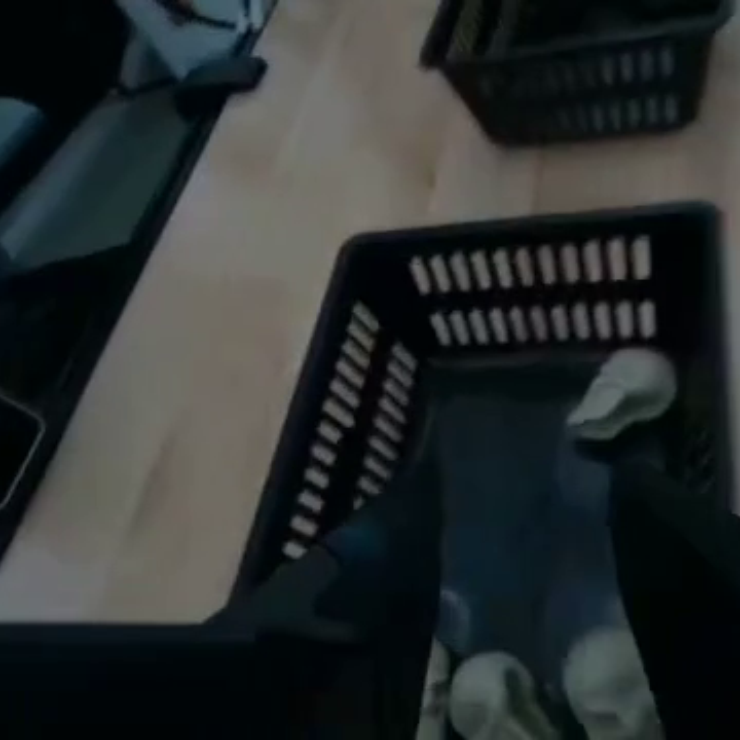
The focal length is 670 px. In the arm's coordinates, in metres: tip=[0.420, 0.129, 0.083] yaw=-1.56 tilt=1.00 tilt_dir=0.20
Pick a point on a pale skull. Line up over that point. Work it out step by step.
Pale skull: at (605, 681)
Spot straight below the gripper: (594, 627)
Error right in the picture ≈ 0.004 m
Error up in the picture ≈ -0.018 m
Picture right, in the arm's axes = (cos(yaw), sin(yaw)) = (cos(-1.56), sin(-1.56)) = (0.011, -1.000)
Picture up, in the arm's axes = (-sin(yaw), cos(yaw)) = (1.000, 0.011)
Move = error right · picture right + error up · picture up = 0.004 · (0.011, -1.000) + (-0.018) · (1.000, 0.011) = (-0.018, -0.004) m
Goal = tip + move = (0.420, 0.129) + (-0.018, -0.004) = (0.402, 0.125) m
Length of the move = √((-0.018)² + (-0.004)²) = 0.018 m
Already lined up (within 0.02 m)? 0.018 < 0.02, so yes
